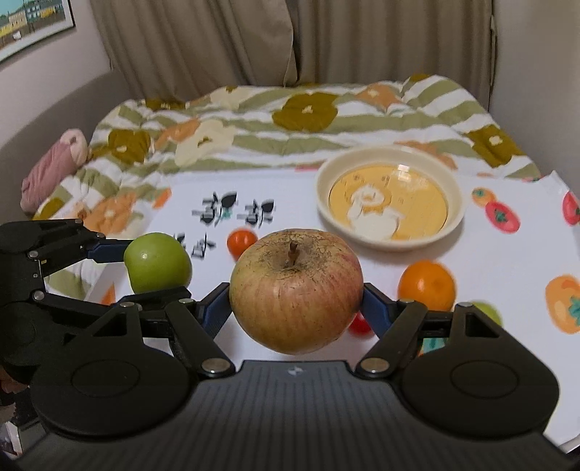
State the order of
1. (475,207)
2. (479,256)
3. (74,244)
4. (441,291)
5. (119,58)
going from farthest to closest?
(119,58) → (475,207) → (479,256) → (441,291) → (74,244)

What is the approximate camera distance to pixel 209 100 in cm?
129.4

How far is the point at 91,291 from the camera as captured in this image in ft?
0.840

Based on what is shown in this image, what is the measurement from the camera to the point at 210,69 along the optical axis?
4.063 feet

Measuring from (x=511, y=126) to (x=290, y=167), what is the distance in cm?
108.9

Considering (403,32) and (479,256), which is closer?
(479,256)

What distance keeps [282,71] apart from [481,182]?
1063 mm

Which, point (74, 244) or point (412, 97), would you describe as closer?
point (74, 244)

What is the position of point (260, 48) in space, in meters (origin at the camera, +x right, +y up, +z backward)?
(-0.152, 0.811, -1.057)

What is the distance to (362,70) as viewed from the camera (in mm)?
1179

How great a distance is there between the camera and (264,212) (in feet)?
1.218

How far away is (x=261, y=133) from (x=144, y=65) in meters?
1.044

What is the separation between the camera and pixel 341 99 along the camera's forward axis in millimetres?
903

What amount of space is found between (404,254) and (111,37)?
186.8 centimetres

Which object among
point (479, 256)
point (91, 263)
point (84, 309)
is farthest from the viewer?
point (91, 263)

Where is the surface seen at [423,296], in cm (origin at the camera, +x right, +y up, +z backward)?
(11.2, -6.4, -20.7)

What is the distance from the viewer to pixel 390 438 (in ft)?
0.111

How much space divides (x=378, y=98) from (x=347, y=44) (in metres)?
0.372

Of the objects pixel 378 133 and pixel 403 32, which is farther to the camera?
pixel 403 32

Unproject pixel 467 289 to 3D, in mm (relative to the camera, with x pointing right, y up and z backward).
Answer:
(187, -72, -240)

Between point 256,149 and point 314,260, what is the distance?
787 mm

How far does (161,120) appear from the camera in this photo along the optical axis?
3.741ft

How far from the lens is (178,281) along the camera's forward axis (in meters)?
0.173
